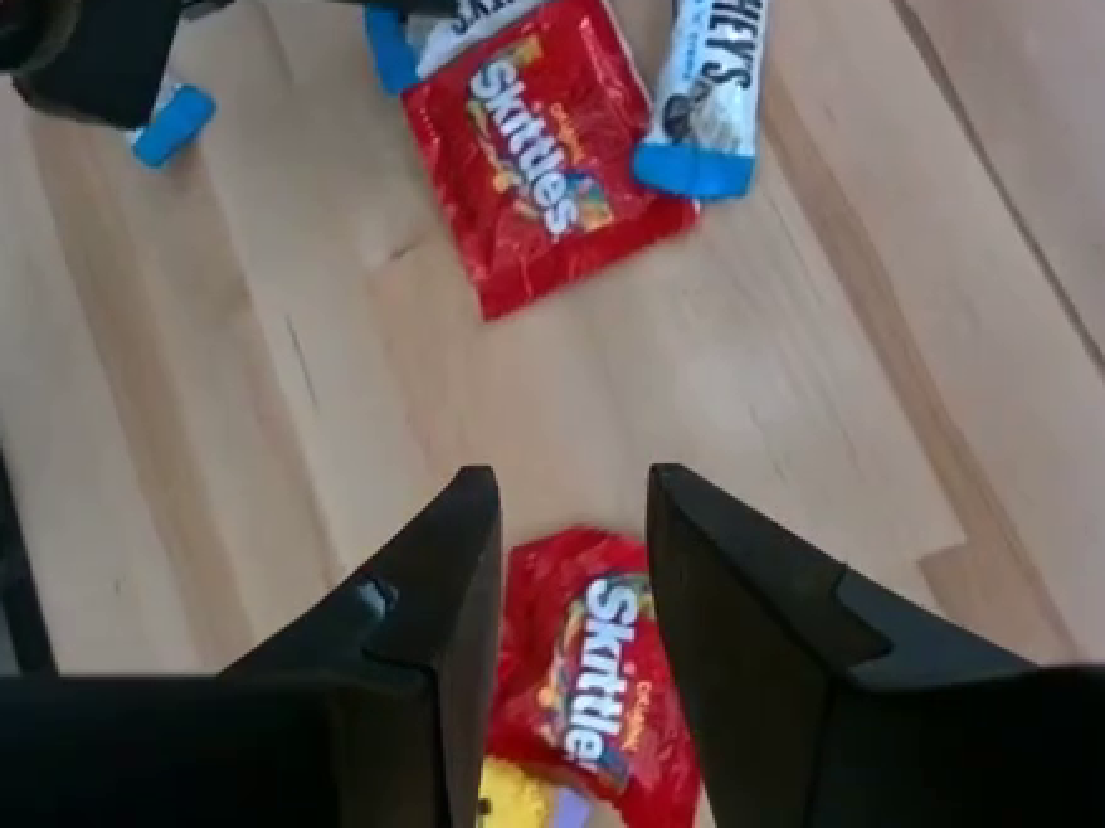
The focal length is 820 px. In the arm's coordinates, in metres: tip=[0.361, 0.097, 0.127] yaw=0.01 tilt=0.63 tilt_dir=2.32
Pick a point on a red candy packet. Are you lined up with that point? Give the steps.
Red candy packet: pixel (527, 114)
Going straight down, the gripper lands at: (757, 476)
Error right in the image: about -0.062 m
Error up in the image: about 0.109 m
Image right, in the arm's axes = (cos(yaw), sin(yaw)) = (cos(0.01), sin(0.01)) = (1.000, 0.010)
Image up, in the arm's axes = (-sin(yaw), cos(yaw)) = (-0.010, 1.000)
Move = error right * image right + error up * image up = -0.062 * (1.000, 0.010) + 0.109 * (-0.010, 1.000) = (-0.063, 0.108) m
Target = tip + move = (0.361, 0.097) + (-0.063, 0.108) = (0.298, 0.205) m
Distance to move = sqrt((-0.063)^2 + 0.108^2) = 0.125 m
Lined up (within 0.02 m)? 0.125 >= 0.02, so no
